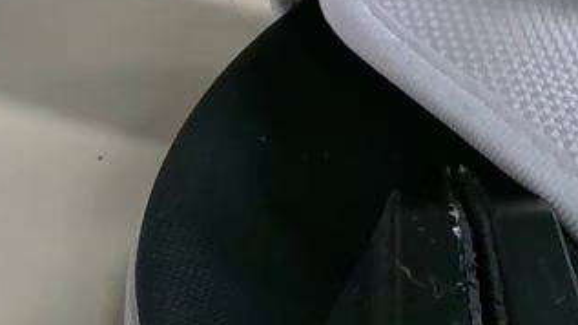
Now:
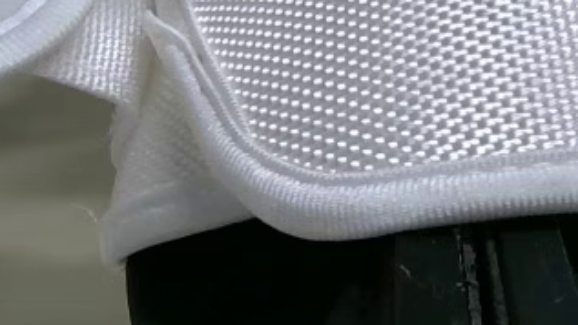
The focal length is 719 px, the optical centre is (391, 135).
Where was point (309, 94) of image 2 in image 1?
moved
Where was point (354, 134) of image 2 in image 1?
moved
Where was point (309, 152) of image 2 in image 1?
moved
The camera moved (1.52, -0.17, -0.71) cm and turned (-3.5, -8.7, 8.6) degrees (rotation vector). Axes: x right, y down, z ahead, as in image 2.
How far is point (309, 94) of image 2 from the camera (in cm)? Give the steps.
Match in image 1: it moved, so can't triangulate
Depth: about 8.4 cm
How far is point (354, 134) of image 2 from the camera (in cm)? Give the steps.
Match in image 1: it moved, so can't triangulate
Depth: about 7.8 cm
